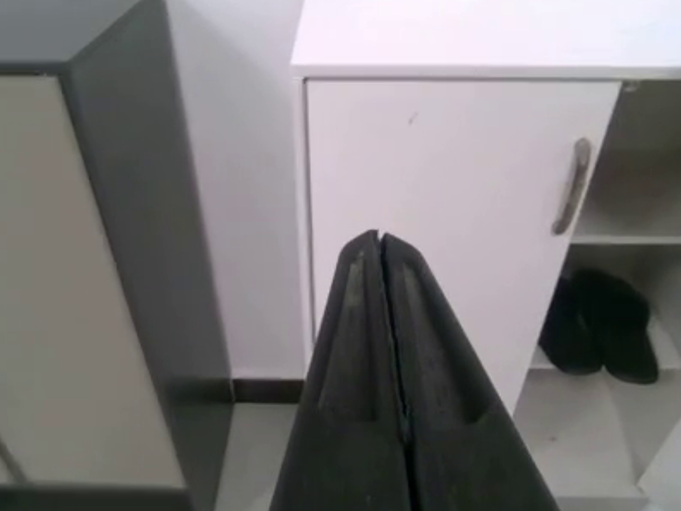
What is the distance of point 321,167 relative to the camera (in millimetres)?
467

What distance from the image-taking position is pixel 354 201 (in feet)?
1.60

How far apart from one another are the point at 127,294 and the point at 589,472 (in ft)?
2.23

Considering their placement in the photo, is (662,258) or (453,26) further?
(662,258)

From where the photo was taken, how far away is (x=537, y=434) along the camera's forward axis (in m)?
0.85

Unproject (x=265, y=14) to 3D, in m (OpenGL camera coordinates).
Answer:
(-0.086, 0.270, -0.653)

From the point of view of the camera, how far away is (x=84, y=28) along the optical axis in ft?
1.61

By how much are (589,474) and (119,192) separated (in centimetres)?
73.0

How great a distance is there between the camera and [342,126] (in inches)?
17.52

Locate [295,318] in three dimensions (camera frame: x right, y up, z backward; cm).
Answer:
(-7.5, -10.2, -93.7)

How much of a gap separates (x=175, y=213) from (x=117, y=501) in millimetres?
456

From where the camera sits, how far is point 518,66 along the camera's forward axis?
0.42 m

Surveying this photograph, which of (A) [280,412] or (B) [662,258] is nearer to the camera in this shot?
(B) [662,258]

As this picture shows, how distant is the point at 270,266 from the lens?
2.876 feet

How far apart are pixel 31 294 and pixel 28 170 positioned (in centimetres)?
14.7

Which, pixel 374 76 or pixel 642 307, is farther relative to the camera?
pixel 642 307

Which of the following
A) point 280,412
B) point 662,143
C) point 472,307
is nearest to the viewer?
point 472,307

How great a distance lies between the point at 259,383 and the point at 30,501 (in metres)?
0.40

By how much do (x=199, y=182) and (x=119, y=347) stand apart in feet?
0.89

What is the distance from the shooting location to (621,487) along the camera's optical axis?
0.80m

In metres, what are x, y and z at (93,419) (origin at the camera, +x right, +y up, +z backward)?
(-0.301, -0.199, -0.688)

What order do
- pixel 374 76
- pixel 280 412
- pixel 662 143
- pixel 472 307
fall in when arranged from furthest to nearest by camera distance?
pixel 280 412 > pixel 662 143 > pixel 472 307 > pixel 374 76

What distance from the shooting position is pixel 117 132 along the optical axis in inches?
20.17
